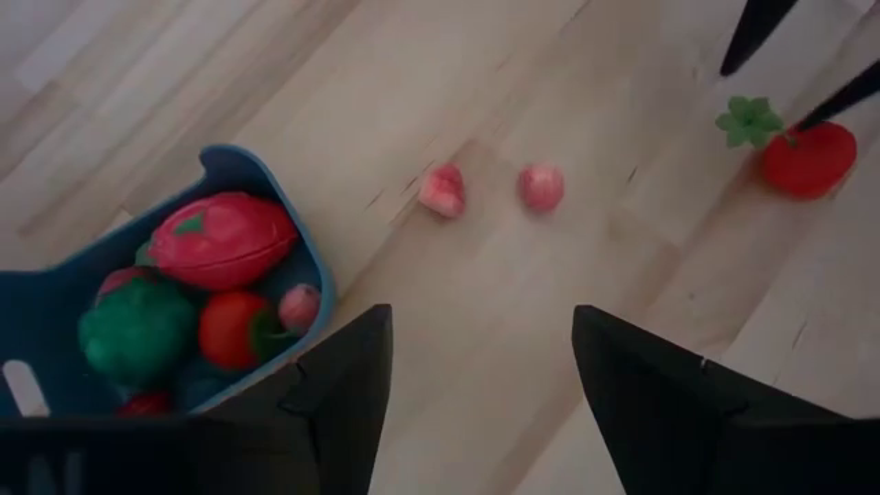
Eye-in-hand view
Query: Depth of the blue tub @ (220, 179) from the viewer?
Result: 0.217 m, roughly.
Query: If I want the jaws centered on the blue tub @ (220, 179) vertically in the wrist view, how far up or down do I go?
Result: Moving 0.014 m up aligns it.
Query: To center the gripper on the blue tub @ (220, 179), go left or right?
Result: Left for the blue tub @ (220, 179).
